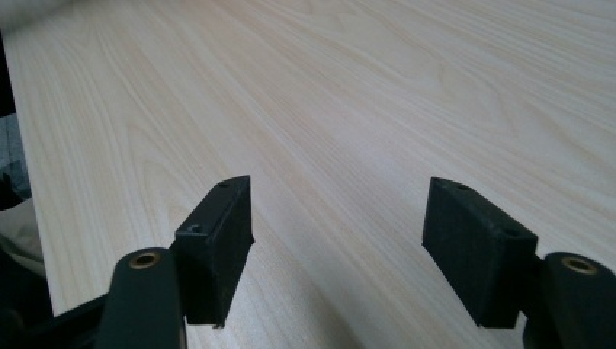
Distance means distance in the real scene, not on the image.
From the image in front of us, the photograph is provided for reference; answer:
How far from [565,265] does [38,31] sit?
0.446 meters

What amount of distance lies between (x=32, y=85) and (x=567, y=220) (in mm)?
378

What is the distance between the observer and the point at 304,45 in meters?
0.234

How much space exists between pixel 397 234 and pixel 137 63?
0.802 ft

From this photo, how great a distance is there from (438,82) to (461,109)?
2.6cm

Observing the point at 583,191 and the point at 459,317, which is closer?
the point at 459,317

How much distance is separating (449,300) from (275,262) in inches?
2.92

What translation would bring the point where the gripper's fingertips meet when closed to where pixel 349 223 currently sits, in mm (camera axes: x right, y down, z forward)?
(11, 16, 37)

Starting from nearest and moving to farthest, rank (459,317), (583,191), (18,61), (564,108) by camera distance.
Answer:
(459,317)
(583,191)
(564,108)
(18,61)

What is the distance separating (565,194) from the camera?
141 mm

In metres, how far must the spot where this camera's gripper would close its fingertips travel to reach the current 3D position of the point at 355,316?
0.053

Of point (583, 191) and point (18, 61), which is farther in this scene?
point (18, 61)

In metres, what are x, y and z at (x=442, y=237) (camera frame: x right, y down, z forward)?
(0.038, 0.018, 0.090)

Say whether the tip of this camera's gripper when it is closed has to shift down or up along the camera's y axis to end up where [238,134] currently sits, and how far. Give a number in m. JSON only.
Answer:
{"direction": "up", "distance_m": 0.031}

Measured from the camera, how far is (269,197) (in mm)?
164

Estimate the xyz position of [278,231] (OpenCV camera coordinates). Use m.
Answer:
(-0.014, 0.028, 0.152)

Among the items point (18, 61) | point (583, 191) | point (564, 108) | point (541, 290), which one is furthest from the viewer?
point (18, 61)

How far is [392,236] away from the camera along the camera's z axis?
5.60 inches

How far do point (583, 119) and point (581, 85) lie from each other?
0.027 m

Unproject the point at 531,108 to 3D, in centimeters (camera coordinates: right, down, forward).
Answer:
(12.2, -3.6, 17.1)

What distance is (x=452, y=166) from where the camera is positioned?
0.518 ft

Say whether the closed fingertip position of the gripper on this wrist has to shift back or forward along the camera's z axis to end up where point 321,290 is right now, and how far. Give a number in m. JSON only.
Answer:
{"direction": "forward", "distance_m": 0.022}

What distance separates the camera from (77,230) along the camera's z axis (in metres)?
0.171

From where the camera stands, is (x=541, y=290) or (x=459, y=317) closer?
(x=541, y=290)

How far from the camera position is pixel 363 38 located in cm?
22.8

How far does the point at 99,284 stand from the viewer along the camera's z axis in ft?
0.495

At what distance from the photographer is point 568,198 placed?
0.457 feet
